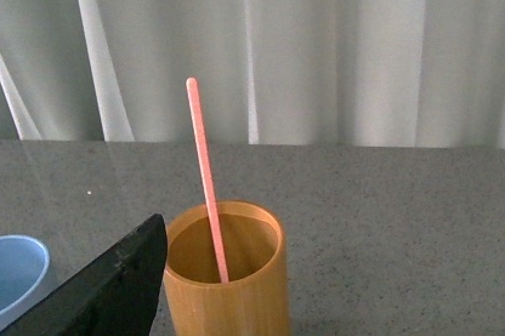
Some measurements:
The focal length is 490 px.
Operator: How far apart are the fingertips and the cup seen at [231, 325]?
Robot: 226 mm
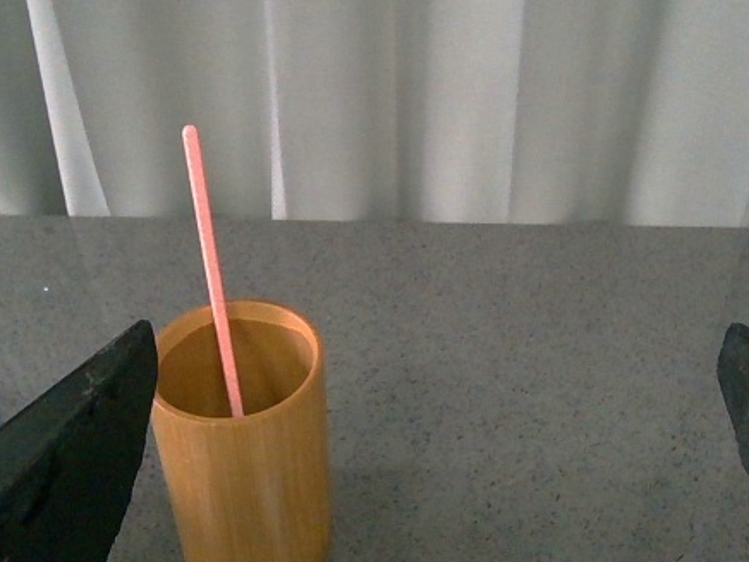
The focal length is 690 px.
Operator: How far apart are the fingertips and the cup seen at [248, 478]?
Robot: 225 mm
